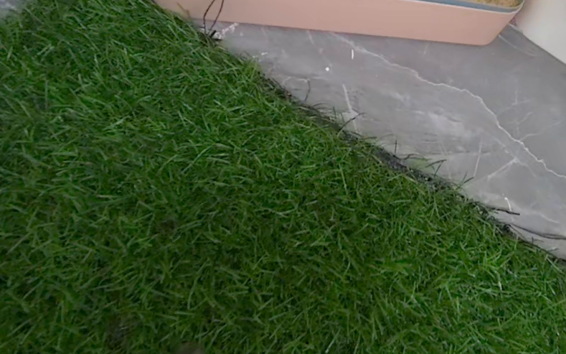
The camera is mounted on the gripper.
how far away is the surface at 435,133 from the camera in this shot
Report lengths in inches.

Maybe 12.1 in.

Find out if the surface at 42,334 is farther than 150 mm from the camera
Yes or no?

yes

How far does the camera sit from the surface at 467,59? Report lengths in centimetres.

It's 34.1 cm away.

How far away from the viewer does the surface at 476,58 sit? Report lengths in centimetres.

Looks like 34.2 cm.

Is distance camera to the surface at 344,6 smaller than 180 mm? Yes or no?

no

